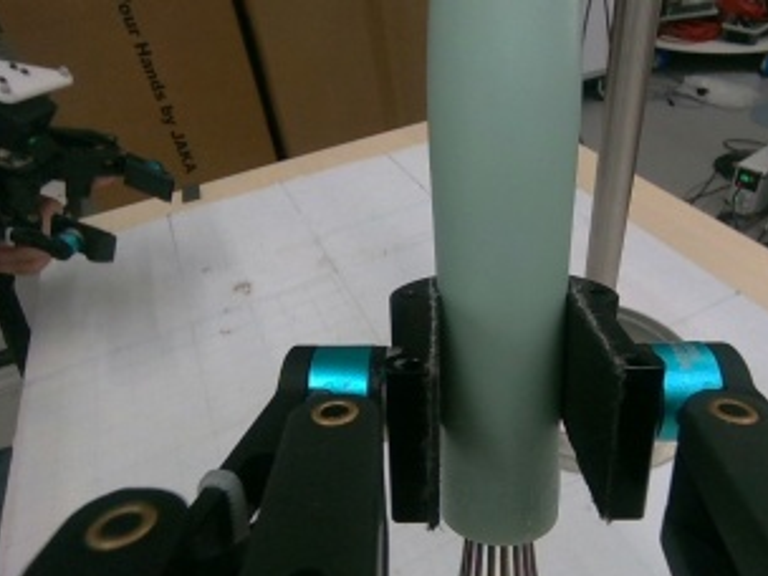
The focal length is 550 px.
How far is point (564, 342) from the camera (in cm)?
9.8
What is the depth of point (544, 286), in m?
0.09
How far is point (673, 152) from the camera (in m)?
1.93
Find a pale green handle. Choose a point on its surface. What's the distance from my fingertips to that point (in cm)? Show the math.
Where the fingertips would meet: pixel (484, 344), depth ≈ 11.2 cm
Pale green handle: pixel (504, 56), depth ≈ 8.0 cm
Forward = object depth - fingertip depth = 8.0 - 11.2 = -3.2 cm
Right of the fingertips ≈ 0.0 cm
Down from the fingertips ≈ -4.4 cm
Straight-line distance = sqrt(forward^2 + right^2 + down^2) = sqrt((-3.2)^2 + 0.0^2 + (-4.4)^2) = 5.4 cm
